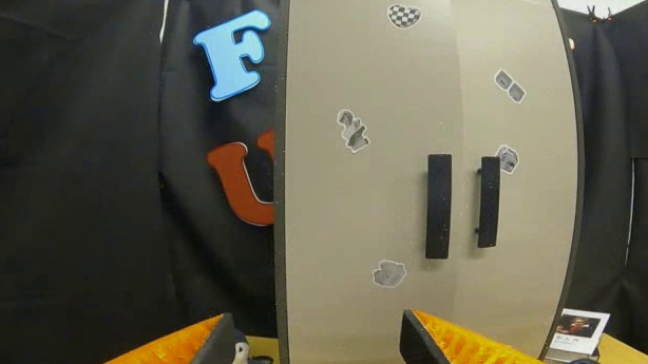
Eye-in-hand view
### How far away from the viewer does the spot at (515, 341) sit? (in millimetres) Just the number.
468

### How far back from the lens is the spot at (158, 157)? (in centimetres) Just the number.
104.8

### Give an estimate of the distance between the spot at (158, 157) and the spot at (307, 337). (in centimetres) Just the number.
85.5

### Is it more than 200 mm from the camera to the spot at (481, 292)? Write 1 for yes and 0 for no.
1

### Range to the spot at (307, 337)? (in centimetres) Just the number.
47.9

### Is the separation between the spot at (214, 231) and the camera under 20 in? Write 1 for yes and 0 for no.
0

